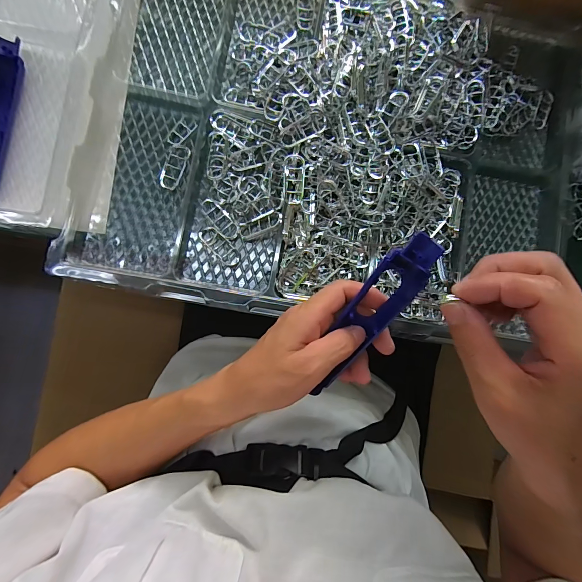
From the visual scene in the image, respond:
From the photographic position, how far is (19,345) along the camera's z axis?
728 mm

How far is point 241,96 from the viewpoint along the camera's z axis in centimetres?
37.0

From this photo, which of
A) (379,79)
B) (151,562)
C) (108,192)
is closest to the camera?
(151,562)

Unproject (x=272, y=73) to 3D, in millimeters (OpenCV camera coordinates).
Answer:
(-19, -245, 352)

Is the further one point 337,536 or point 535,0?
point 535,0

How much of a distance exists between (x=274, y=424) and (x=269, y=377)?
0.400 feet

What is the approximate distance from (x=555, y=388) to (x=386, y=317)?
4.97 inches

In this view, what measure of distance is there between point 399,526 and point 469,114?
43.1 cm

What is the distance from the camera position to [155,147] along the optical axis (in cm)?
37.2

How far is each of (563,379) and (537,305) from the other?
3.9 cm

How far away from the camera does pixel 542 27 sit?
1.224ft

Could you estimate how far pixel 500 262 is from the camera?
18.5 centimetres

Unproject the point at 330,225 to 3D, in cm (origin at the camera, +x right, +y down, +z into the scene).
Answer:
(4.6, -7.4, 35.2)

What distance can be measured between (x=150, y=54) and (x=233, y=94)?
107mm

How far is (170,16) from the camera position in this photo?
0.380 meters

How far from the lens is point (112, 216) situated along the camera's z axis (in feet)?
1.227

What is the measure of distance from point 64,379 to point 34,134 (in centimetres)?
32.1

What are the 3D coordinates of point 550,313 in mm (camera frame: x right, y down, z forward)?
(134, 11, 154)

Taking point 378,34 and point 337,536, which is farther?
point 378,34

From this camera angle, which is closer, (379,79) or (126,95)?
(379,79)

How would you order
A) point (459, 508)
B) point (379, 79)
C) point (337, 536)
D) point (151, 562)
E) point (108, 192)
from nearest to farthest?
point (151, 562), point (337, 536), point (379, 79), point (108, 192), point (459, 508)

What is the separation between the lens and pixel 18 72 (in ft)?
1.202

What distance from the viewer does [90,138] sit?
0.359 meters
